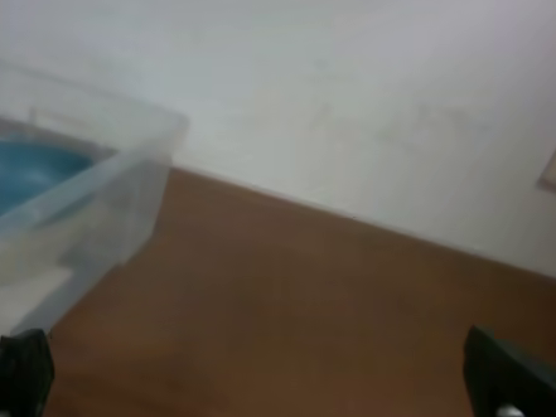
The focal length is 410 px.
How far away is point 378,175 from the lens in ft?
2.060

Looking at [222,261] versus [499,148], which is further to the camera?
[499,148]

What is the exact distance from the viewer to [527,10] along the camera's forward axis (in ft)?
1.699

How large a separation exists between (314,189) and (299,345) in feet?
1.049

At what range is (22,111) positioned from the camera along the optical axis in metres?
0.449

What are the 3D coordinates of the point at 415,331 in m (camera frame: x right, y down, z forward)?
(0.140, 0.127, 0.432)

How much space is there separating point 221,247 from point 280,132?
0.226 meters

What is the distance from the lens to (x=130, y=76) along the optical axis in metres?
0.597

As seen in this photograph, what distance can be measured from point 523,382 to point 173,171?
0.587 m

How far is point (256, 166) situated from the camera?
63.8 cm

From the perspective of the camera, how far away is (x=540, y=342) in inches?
18.94

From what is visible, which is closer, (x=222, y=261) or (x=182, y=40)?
(x=222, y=261)

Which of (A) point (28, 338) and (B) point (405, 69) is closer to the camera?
(A) point (28, 338)

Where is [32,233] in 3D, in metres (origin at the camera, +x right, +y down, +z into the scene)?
(-0.178, 0.018, 0.283)

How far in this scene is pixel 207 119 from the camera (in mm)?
614

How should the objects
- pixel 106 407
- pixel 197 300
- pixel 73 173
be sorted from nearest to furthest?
pixel 106 407 < pixel 197 300 < pixel 73 173

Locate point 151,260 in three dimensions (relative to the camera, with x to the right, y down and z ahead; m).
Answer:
(-0.129, 0.053, 0.411)

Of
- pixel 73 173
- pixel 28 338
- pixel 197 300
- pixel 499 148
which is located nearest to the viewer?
pixel 28 338

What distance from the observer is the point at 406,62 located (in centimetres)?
56.0

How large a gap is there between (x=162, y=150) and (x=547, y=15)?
497 mm

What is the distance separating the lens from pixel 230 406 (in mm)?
291

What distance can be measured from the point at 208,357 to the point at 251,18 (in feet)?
1.455

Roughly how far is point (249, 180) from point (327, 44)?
230 mm
